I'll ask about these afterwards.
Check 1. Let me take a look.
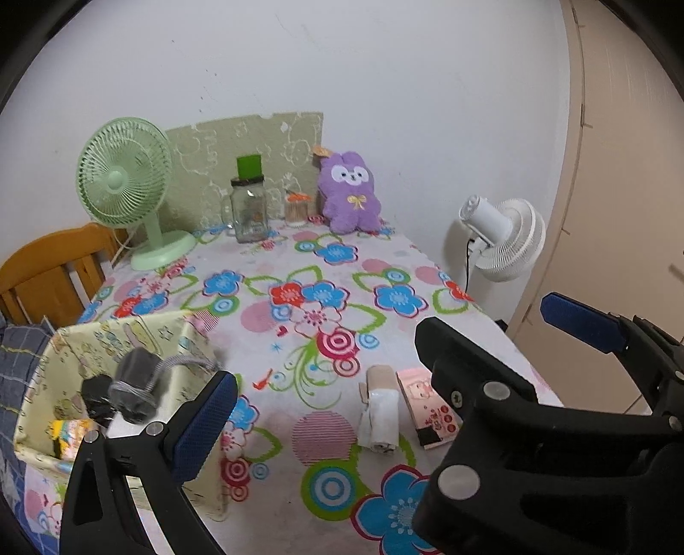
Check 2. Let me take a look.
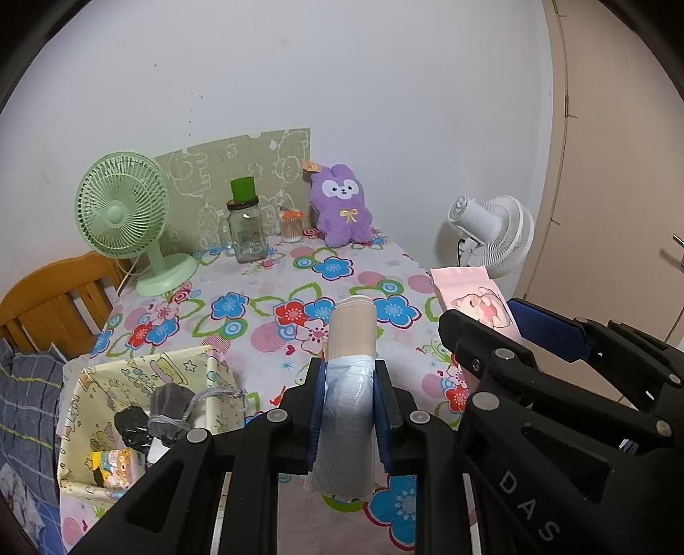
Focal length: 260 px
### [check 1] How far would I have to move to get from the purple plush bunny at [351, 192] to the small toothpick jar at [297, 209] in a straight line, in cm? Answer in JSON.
{"answer_cm": 13.2}

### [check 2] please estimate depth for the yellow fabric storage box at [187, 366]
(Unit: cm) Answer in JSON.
{"answer_cm": 23.1}

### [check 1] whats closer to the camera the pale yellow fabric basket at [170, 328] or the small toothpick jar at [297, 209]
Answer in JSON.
{"answer": "pale yellow fabric basket"}

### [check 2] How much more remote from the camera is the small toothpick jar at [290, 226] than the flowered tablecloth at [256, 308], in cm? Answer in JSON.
{"answer_cm": 17.9}

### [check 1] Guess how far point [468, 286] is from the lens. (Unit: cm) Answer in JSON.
{"answer_cm": 106.5}

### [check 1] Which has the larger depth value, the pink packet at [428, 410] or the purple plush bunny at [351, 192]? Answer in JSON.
{"answer": "purple plush bunny"}

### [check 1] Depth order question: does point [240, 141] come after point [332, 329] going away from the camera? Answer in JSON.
{"answer": true}

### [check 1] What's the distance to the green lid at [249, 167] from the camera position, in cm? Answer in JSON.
{"answer_cm": 45.3}

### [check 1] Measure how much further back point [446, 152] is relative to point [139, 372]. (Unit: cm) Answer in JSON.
{"answer_cm": 53.3}

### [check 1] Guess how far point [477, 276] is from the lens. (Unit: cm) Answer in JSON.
{"answer_cm": 104.5}

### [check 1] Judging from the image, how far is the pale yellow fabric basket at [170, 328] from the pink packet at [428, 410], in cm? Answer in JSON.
{"answer_cm": 25.1}

